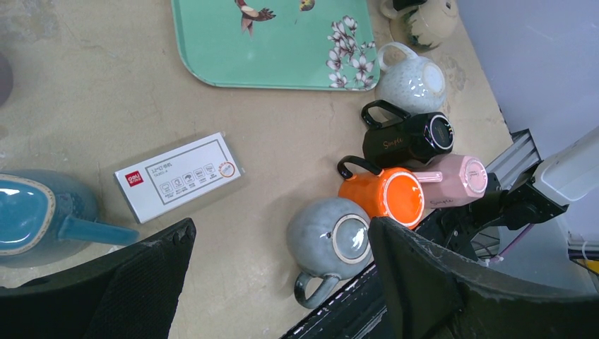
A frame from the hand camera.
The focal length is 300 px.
the blue mug @ <51, 226> left or right of hand	Left.
the pink mug @ <460, 188> from gripper fingertips	34 centimeters.
the orange mug @ <383, 190> lateral side	Right.
fingertip distance (the black mug @ <408, 139>)	30 centimeters.
